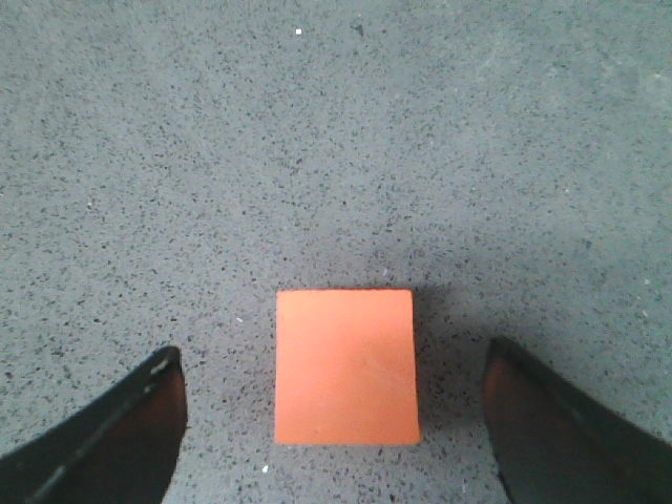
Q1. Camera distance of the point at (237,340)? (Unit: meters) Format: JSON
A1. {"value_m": 0.280}

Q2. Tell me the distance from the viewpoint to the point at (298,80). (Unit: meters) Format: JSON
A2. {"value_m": 0.343}

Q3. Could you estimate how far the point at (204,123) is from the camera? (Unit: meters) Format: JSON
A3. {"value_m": 0.329}

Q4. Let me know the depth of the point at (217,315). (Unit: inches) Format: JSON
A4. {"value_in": 11.2}

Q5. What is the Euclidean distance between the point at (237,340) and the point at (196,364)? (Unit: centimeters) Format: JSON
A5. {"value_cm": 2.4}

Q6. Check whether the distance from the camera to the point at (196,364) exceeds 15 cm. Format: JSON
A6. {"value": true}

